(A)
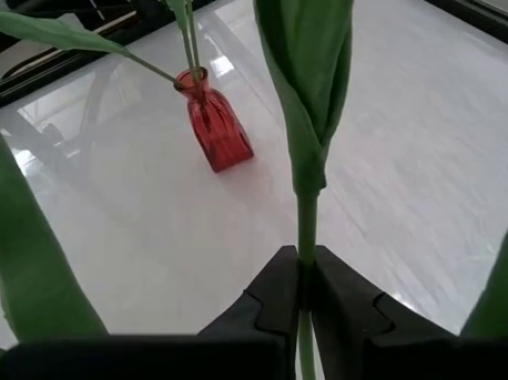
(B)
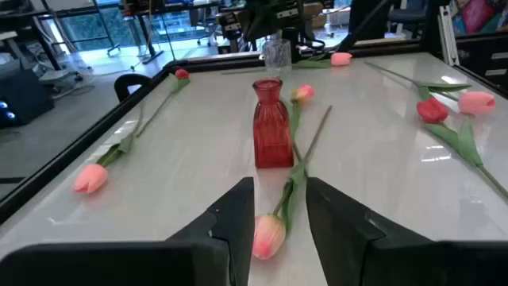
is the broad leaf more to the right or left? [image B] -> Right.
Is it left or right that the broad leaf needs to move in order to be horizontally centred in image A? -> Right.
